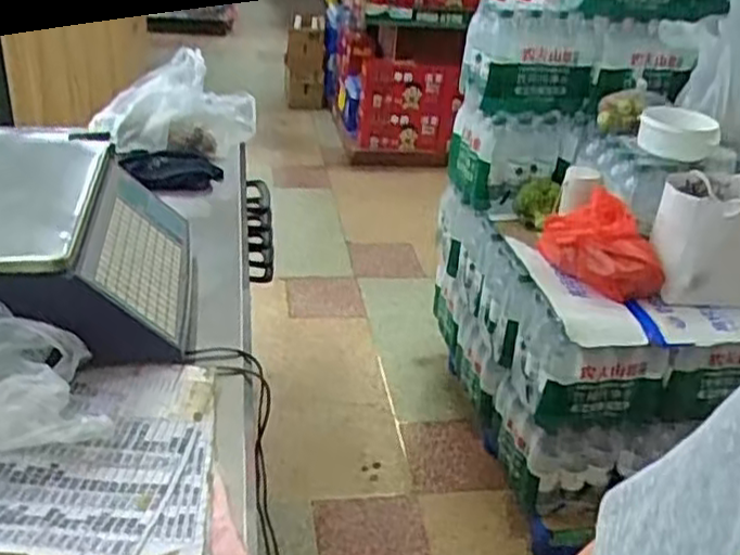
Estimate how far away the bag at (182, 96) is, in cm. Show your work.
Endpoints: (88, 123), (256, 123)
Actual size ~ 31.0 cm
Apparent size = 256 - 88 = 168 px
Focal length ~ 760 px
Depth = focal length * actual size / apparent size = 760 * 31.0 / 168 = 140.2 cm
